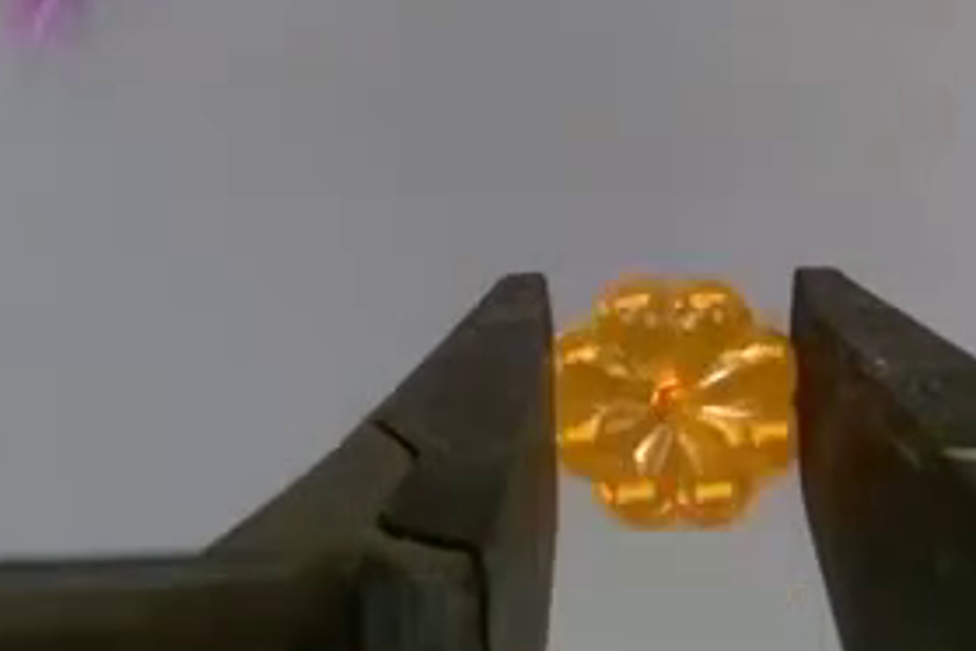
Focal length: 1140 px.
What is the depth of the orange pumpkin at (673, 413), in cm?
9.9
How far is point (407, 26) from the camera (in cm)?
15.2
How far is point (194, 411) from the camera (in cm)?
16.0
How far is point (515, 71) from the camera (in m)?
0.153
